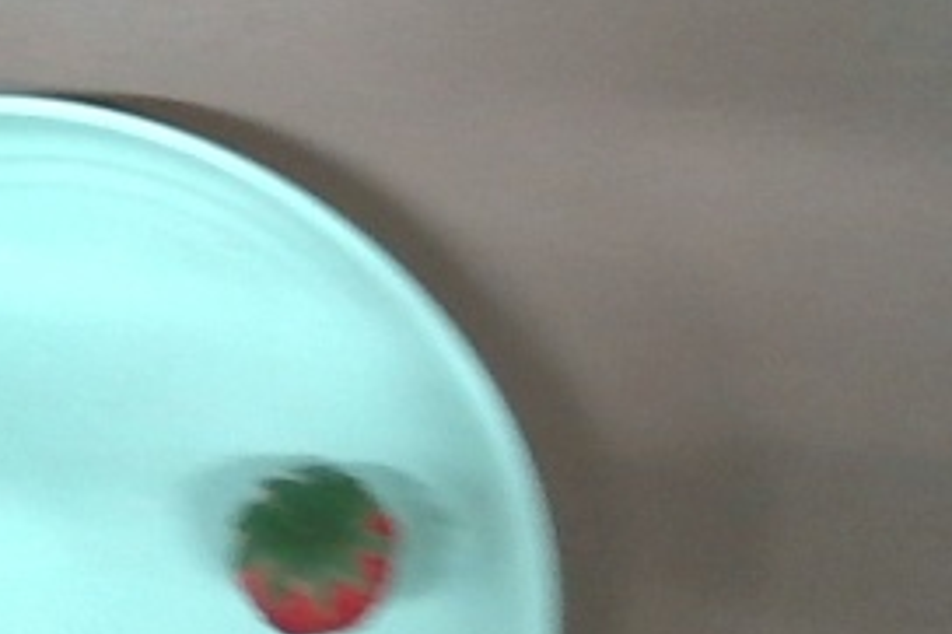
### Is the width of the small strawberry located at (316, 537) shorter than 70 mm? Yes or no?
Yes

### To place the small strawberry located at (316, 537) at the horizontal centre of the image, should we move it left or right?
Right

